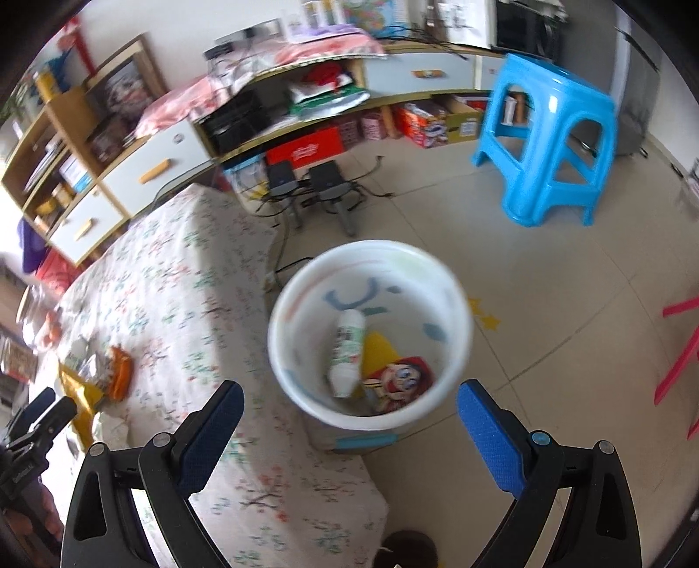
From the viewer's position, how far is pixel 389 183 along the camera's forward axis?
79.3 cm

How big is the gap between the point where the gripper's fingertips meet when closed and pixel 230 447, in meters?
0.152

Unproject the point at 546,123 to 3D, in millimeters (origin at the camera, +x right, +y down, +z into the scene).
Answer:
(468, -442, 400)

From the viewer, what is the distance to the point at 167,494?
0.042m

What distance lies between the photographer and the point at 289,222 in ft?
2.508

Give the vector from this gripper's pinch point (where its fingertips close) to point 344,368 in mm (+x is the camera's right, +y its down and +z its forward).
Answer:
(-10, 37, 195)

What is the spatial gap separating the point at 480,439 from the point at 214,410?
9.6 cm

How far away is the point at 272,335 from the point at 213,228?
240 millimetres

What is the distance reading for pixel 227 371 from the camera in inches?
9.28

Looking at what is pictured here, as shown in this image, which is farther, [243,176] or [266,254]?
[243,176]

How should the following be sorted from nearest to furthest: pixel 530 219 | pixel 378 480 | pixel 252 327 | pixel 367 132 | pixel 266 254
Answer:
pixel 252 327 < pixel 378 480 < pixel 266 254 < pixel 530 219 < pixel 367 132

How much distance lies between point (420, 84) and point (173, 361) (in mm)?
1062

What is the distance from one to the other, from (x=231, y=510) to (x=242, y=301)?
0.276m

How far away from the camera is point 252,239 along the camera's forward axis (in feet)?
1.673

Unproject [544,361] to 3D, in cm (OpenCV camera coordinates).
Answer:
(42.5, 11.8, 47.4)

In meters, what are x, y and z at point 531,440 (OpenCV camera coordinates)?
(0.056, 0.041, 0.063)

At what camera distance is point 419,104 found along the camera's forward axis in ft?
2.583

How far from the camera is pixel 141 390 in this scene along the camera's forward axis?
236 mm

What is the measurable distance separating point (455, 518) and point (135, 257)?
0.756 metres

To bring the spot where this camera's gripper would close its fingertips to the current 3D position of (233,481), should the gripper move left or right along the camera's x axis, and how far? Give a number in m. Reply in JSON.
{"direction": "left", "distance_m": 0.101}

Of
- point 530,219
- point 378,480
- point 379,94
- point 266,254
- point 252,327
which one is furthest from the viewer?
point 379,94

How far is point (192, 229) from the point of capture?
346mm

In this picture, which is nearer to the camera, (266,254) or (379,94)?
(266,254)

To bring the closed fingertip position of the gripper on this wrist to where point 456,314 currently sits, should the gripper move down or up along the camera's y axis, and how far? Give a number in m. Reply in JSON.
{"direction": "up", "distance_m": 0.030}

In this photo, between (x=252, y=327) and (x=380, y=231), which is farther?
(x=380, y=231)

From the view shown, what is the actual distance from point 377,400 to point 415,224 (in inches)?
21.28

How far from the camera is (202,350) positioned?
0.246 m
